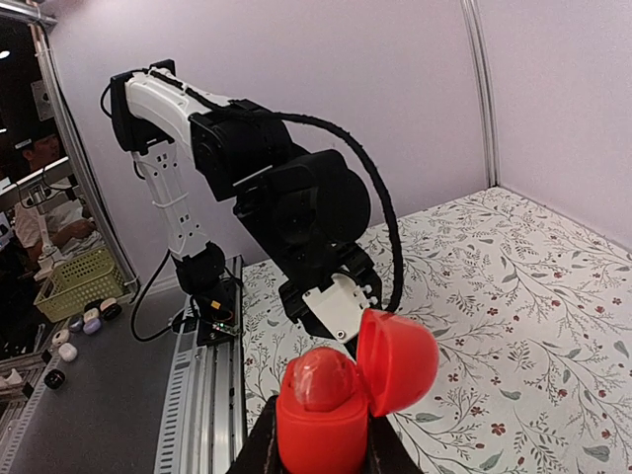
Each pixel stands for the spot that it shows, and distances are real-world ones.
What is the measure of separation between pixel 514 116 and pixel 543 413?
691mm

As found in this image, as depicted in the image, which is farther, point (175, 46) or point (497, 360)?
point (175, 46)

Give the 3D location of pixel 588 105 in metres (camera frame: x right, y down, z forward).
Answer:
(0.523, -0.251, 0.470)

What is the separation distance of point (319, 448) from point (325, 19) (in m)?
0.791

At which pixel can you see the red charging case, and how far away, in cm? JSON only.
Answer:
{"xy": [318, 419], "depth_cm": 6.1}

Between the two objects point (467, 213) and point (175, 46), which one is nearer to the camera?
point (175, 46)

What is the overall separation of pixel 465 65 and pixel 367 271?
28.31 inches

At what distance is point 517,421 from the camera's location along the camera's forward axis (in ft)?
0.939

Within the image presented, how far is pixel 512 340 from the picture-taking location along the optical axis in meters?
0.389

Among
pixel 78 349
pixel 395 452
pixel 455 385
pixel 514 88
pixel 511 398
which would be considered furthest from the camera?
pixel 514 88

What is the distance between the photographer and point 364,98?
74.0cm

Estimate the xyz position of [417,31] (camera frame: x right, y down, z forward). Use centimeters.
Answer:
(24.3, -49.7, 69.3)

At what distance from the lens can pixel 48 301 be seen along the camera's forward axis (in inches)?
28.01

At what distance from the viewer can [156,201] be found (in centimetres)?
48.4

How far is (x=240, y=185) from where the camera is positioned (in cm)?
27.9

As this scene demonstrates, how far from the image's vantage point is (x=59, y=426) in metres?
0.398

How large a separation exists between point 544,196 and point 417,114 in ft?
1.236

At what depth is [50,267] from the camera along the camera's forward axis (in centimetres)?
104.4
